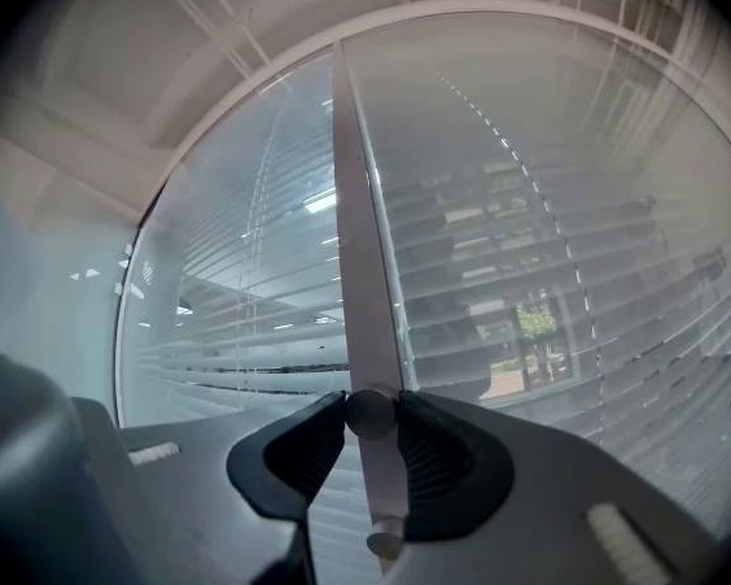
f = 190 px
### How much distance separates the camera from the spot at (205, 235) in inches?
11.9in

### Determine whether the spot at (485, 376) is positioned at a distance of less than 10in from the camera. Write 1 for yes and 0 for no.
1

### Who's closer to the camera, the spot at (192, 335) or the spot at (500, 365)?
The spot at (500, 365)

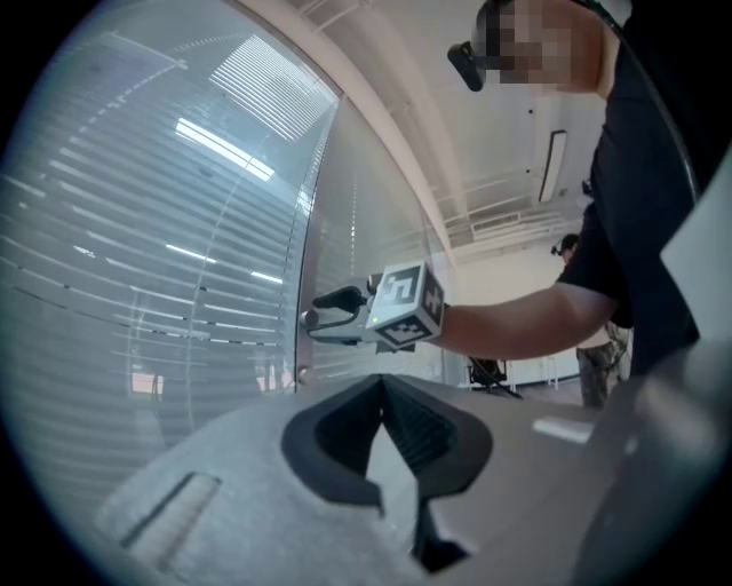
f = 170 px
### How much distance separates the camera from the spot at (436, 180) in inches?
85.7in

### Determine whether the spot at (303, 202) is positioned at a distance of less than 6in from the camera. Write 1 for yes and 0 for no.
0

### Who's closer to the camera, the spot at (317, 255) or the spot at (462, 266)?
The spot at (317, 255)

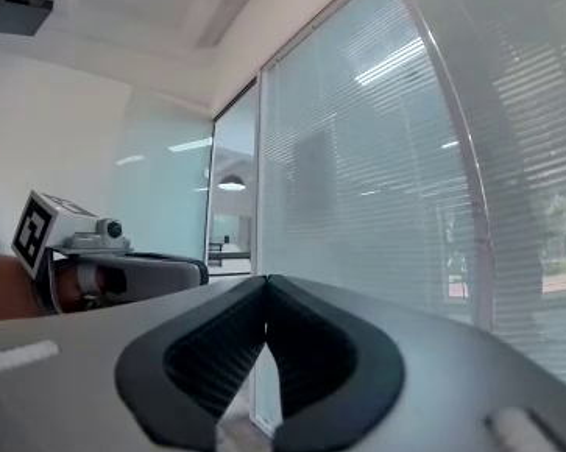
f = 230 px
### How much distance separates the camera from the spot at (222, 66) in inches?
72.2in

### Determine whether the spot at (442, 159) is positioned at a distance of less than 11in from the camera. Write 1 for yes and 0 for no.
0

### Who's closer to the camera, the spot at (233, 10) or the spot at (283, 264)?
The spot at (283, 264)

